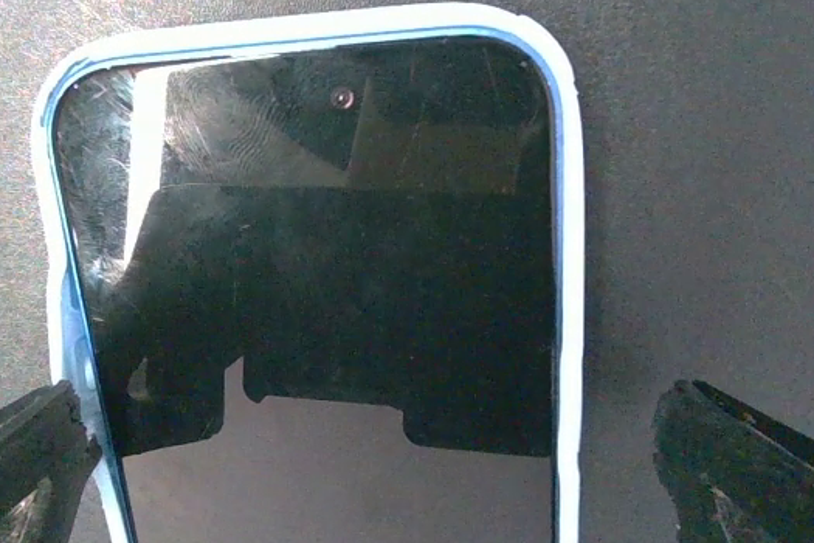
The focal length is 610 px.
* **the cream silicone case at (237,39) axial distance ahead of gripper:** 18 millimeters
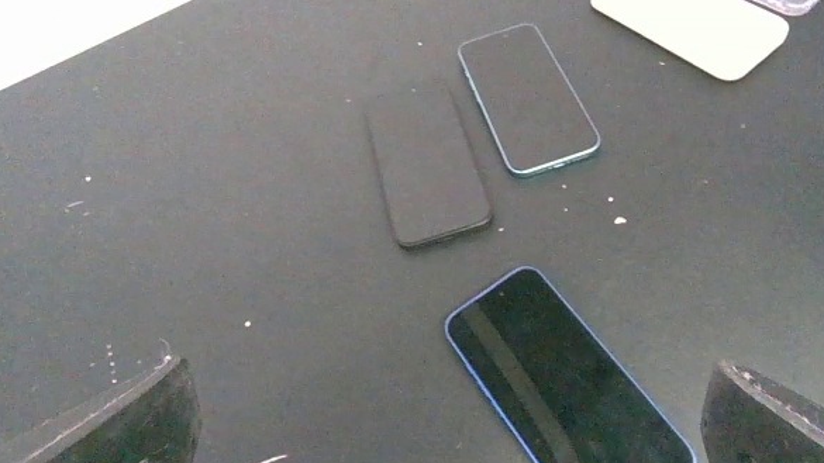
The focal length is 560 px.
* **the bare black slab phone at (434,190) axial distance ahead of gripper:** 292 millimeters
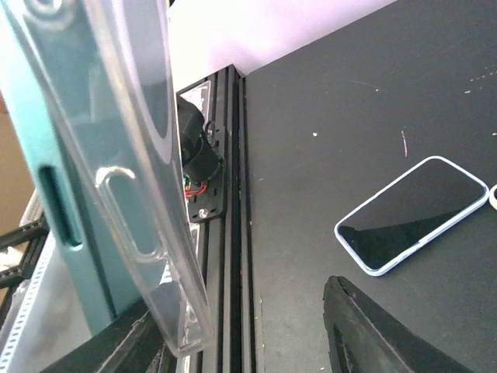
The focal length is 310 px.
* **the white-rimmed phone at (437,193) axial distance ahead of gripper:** 224 millimeters
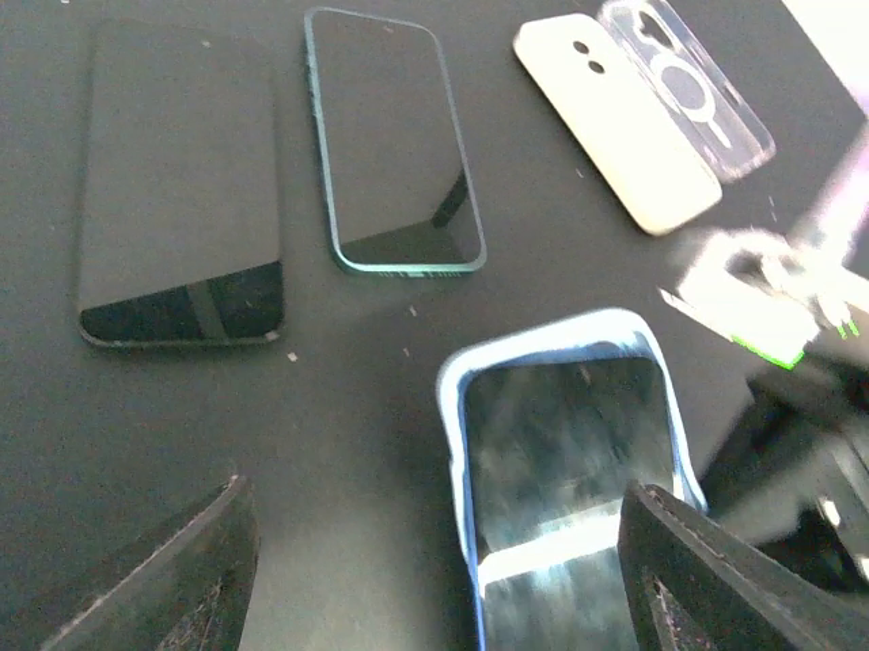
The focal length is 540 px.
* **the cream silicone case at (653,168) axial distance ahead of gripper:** 268 millimeters
